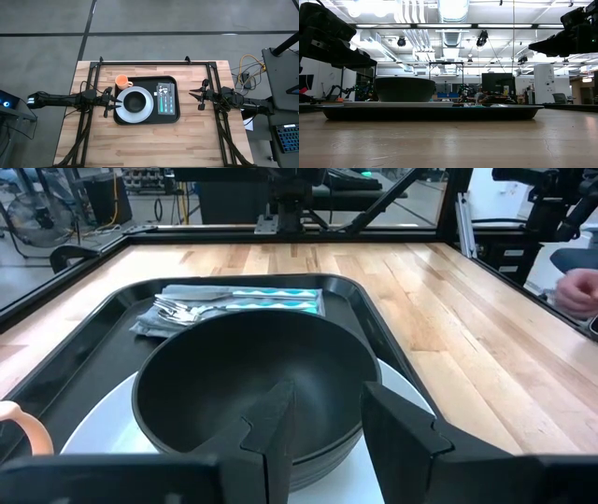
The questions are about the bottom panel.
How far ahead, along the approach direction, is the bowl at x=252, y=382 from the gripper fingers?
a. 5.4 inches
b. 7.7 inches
a. 5.4 inches

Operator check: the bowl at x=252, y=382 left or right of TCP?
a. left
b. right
a. left

